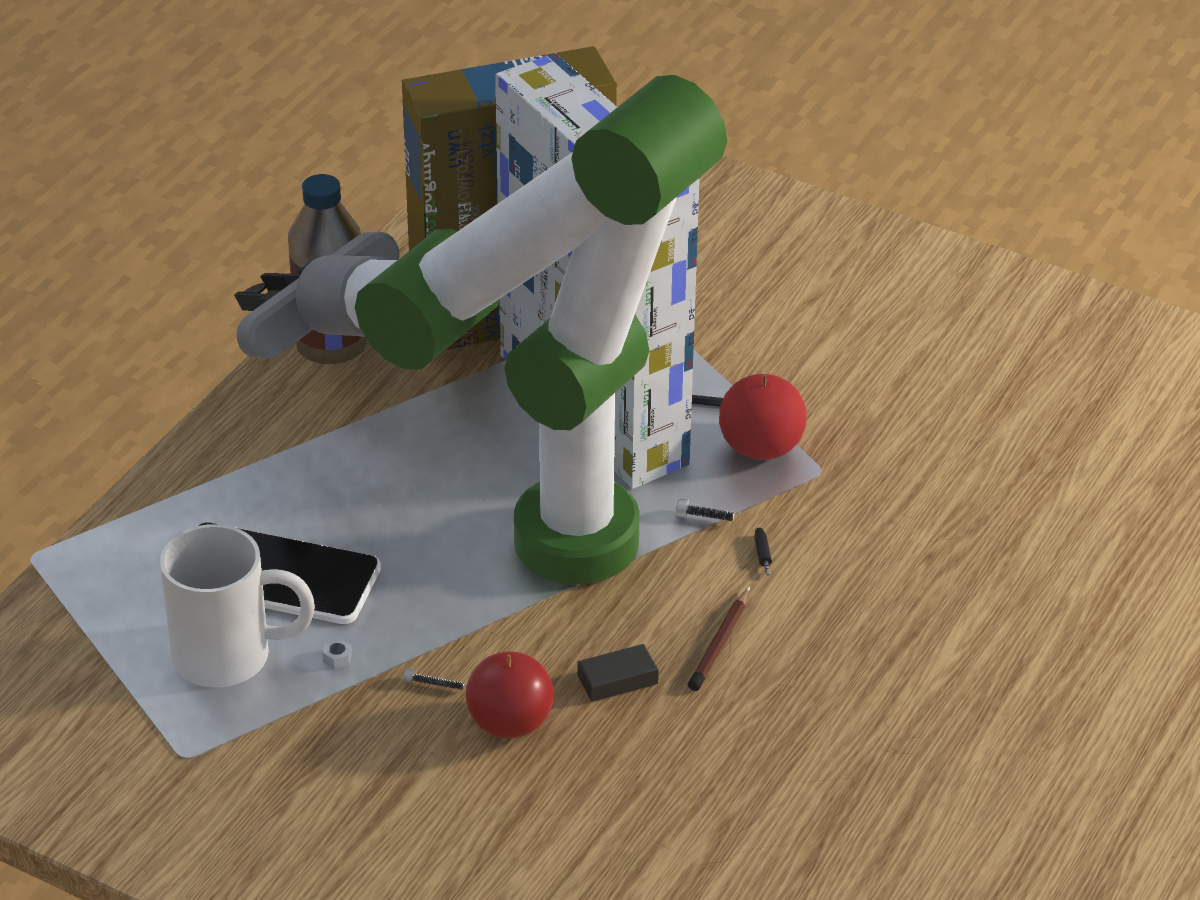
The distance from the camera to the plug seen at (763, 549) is 2.34 meters.
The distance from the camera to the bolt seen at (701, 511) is 2.37 meters.
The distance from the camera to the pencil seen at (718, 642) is 2.26 meters.
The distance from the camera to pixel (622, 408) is 2.36 meters.
